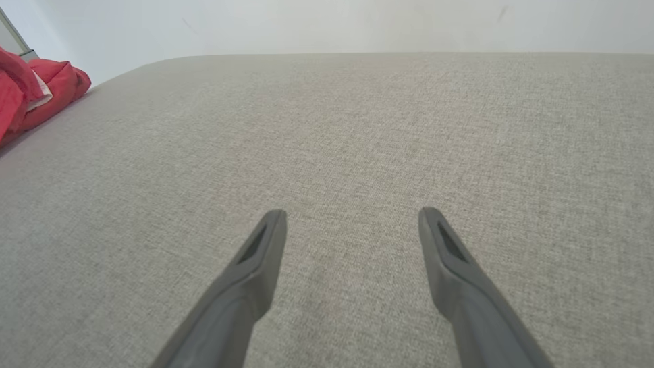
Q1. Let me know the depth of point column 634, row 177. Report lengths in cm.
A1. 12.9 cm

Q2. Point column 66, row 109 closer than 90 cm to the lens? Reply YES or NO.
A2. YES

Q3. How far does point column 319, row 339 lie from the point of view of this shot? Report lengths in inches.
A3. 4.5 in

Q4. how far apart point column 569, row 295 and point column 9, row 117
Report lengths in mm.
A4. 505 mm

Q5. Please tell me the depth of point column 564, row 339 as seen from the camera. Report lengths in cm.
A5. 9.1 cm

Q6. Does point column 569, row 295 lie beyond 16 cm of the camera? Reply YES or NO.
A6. NO

